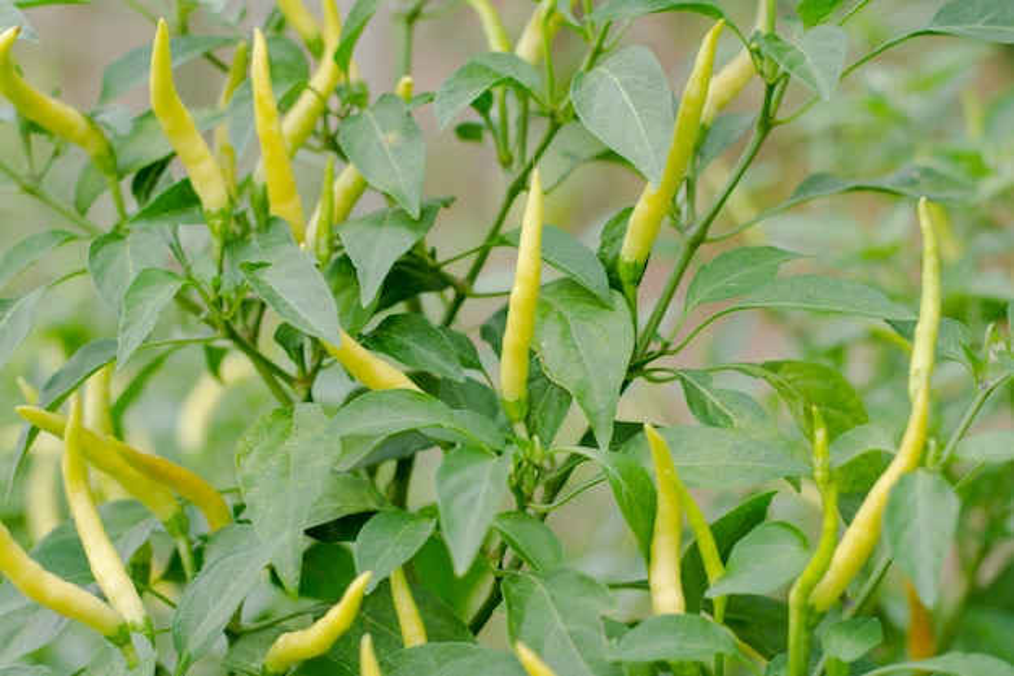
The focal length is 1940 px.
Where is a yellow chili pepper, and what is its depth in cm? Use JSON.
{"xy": [907, 448], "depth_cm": 45.9}
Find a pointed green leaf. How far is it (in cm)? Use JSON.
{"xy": [284, 480], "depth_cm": 51.5}
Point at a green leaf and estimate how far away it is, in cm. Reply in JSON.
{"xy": [823, 297], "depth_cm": 52.8}
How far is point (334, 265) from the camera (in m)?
0.551
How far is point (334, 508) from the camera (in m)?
0.539
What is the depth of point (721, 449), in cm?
49.3
